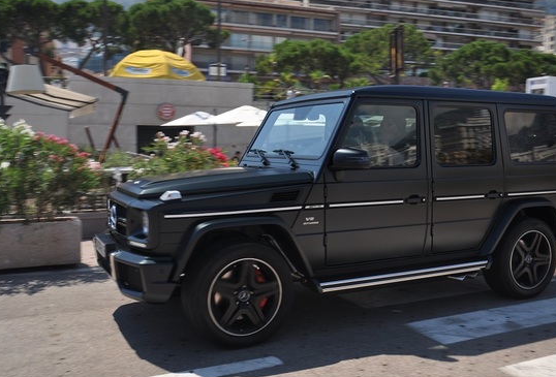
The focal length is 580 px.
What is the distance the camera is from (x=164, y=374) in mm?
4004

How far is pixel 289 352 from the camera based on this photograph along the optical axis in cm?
438

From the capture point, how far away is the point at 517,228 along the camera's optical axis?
5.64 metres

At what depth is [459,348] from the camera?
4497 millimetres

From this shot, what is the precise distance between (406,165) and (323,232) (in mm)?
1023

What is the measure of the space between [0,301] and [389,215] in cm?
389

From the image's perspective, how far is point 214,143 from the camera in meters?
22.7

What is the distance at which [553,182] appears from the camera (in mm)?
5917

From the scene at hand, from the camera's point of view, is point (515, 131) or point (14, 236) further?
point (14, 236)

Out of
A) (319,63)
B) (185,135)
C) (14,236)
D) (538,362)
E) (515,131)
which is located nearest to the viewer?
(538,362)

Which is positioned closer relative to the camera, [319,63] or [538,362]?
[538,362]

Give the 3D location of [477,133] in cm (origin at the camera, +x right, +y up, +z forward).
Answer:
(191, 52, 548)

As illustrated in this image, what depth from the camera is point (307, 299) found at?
585cm

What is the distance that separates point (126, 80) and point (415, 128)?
817 inches

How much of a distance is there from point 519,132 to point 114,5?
171ft

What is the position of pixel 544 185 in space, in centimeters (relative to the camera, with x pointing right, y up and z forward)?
(271, 3, 585)

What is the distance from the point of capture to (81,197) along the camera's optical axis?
7.52 meters

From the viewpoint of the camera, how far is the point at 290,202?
14.8ft

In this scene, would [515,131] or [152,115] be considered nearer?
[515,131]

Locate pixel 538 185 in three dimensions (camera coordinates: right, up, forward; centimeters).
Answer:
(264, 3, 581)

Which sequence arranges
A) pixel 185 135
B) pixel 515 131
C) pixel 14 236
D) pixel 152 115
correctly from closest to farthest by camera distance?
pixel 515 131 → pixel 14 236 → pixel 185 135 → pixel 152 115

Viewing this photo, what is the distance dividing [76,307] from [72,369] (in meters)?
1.57

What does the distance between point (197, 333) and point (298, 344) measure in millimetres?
786
